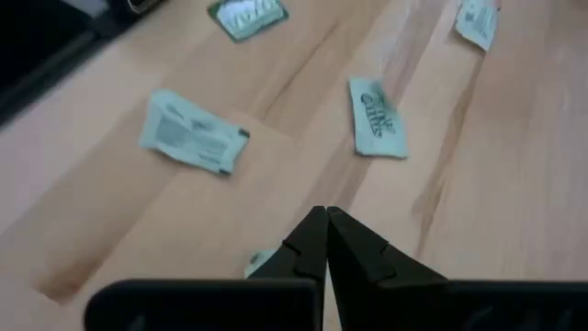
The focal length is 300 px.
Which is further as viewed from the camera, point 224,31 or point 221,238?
point 224,31

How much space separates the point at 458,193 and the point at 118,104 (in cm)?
21.1

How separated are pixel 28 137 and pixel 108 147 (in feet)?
0.136

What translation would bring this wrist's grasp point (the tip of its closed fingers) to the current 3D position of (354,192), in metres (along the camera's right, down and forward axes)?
(0.024, -0.004, 0.062)

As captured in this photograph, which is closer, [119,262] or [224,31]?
[119,262]

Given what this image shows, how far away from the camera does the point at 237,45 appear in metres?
0.203

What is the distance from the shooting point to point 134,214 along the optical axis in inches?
5.89

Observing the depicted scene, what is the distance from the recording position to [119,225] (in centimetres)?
14.7

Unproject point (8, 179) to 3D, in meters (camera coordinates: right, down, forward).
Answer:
(-0.144, 0.006, 0.148)

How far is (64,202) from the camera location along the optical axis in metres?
0.147

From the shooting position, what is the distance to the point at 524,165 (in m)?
0.197

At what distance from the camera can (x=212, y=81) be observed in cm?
18.9

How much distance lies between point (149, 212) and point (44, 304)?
5.6cm

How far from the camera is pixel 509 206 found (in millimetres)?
183

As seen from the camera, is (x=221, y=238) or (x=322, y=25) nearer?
(x=221, y=238)

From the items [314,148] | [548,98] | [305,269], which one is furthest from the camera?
[548,98]

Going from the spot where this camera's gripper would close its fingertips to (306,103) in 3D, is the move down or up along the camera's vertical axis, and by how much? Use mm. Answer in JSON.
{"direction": "up", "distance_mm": 60}

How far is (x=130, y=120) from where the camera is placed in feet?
0.557

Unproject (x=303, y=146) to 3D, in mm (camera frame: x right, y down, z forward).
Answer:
(5, -12, 179)

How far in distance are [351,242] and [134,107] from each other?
6.20 inches

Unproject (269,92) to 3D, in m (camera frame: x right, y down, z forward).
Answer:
(-0.016, -0.048, 0.191)

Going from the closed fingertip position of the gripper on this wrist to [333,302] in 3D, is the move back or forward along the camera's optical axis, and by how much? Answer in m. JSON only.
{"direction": "forward", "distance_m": 0.038}

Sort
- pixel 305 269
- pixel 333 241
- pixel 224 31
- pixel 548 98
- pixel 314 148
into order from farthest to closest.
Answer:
pixel 548 98, pixel 224 31, pixel 314 148, pixel 333 241, pixel 305 269

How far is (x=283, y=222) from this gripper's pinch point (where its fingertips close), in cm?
5.3

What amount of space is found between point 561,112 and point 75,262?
1.081 feet

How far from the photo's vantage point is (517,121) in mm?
213

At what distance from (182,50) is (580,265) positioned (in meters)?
0.279
